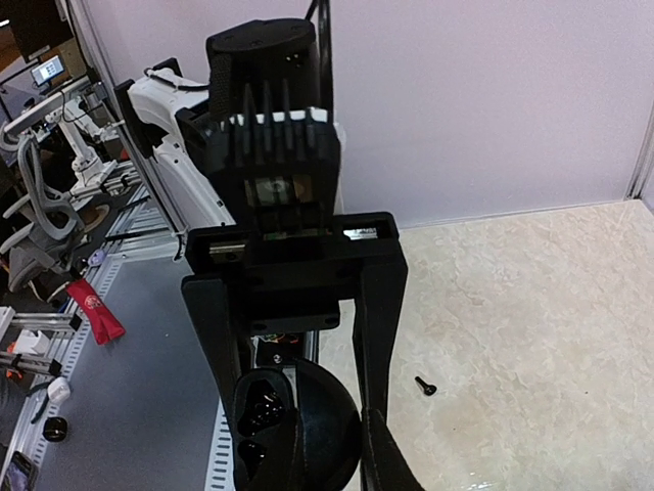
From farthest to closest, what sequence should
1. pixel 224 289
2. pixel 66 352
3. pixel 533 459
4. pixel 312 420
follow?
1. pixel 66 352
2. pixel 533 459
3. pixel 224 289
4. pixel 312 420

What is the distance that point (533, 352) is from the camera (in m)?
0.397

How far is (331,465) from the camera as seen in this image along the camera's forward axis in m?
0.080

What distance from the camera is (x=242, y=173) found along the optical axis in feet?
0.280

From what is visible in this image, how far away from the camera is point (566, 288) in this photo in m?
0.452

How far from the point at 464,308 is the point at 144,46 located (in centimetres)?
63.6

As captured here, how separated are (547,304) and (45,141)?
3.980 m

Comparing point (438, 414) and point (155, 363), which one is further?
point (155, 363)

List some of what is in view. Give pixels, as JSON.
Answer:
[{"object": "black charging case", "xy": [305, 438]}]

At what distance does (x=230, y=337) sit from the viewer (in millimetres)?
134

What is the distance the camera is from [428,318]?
1.555 ft

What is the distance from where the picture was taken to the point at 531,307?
44.7cm

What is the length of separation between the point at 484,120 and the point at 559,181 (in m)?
0.230

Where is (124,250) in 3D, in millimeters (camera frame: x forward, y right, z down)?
(743, -492, 14)

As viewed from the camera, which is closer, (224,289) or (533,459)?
(224,289)

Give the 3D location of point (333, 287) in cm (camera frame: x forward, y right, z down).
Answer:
(16.4, 0.2, 2.1)

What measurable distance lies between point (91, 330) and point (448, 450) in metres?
0.656

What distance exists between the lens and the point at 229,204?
0.339ft
